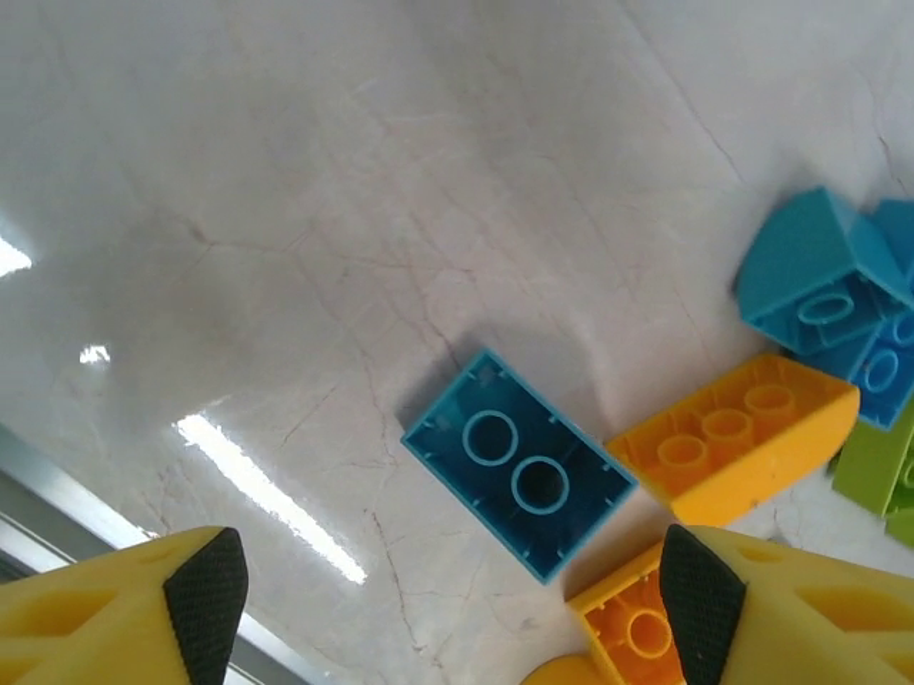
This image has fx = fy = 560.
Is the width of the blue brick @ 534,478 under 5 centimeters? Yes
Which way, left or right, should the small green square brick @ 874,474 be dragged across the image to reach the blue brick @ 534,478? Left
